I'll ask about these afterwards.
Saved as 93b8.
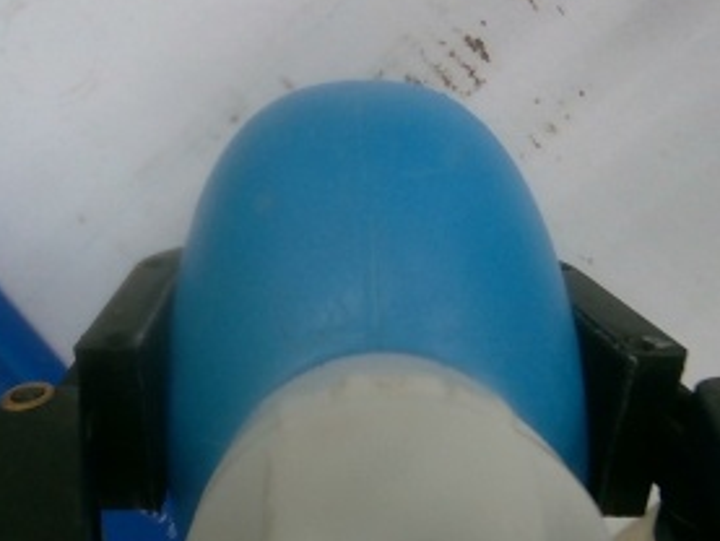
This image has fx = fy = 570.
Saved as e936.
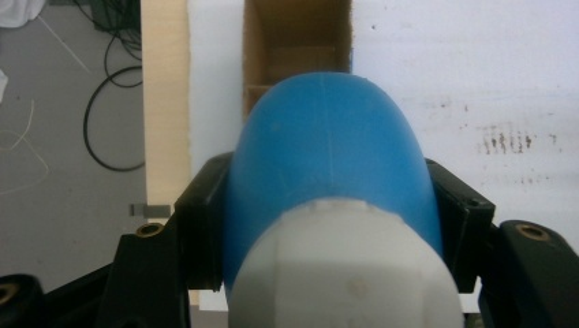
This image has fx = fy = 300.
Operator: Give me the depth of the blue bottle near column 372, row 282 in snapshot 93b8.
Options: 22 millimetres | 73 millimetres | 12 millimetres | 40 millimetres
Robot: 73 millimetres
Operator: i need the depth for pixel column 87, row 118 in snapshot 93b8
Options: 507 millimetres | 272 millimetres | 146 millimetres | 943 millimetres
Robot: 272 millimetres
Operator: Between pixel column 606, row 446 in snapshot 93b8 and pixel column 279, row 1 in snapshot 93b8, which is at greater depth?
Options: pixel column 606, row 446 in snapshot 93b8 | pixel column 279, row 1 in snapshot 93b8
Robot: pixel column 279, row 1 in snapshot 93b8
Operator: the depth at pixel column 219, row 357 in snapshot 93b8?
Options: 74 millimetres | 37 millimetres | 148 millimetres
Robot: 74 millimetres
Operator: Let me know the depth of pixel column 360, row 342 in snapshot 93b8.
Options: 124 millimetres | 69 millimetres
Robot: 69 millimetres
